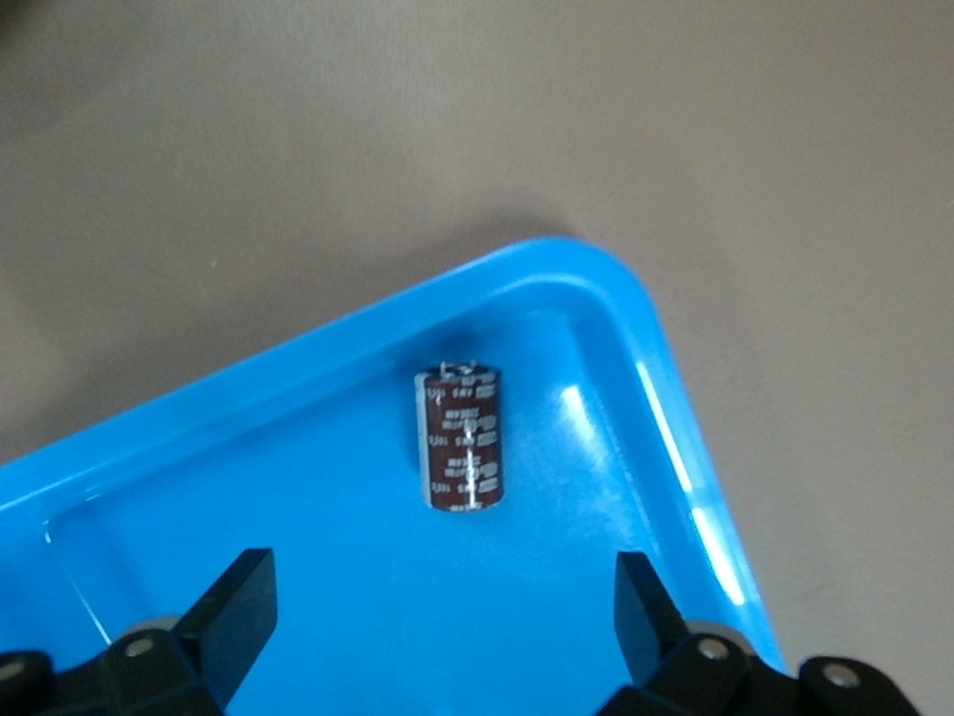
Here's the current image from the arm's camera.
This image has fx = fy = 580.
[request] The blue tray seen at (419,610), relative to the gripper: left side or right side?
1) right 2) left
[reply] 2
[request] Teleop check: in the wrist view, should I jog up or down to line up with the dark cylindrical electrolytic capacitor, and how far?
1) down 5.0 centimetres 2) up 5.0 centimetres
[reply] 2
[request] What's the along-axis gap between the gripper tips and the blue tray?
1) 21.6 centimetres 2) 6.3 centimetres 3) 11.7 centimetres
[reply] 2
[request] How much lateral travel brings the tool tip in line with the dark cylindrical electrolytic capacitor?
[reply] right 0.3 centimetres
[request] how far in front of the tool tip is the dark cylindrical electrolytic capacitor, along the approach
1) 2.7 centimetres 2) 1.5 centimetres 3) 4.8 centimetres
[reply] 1
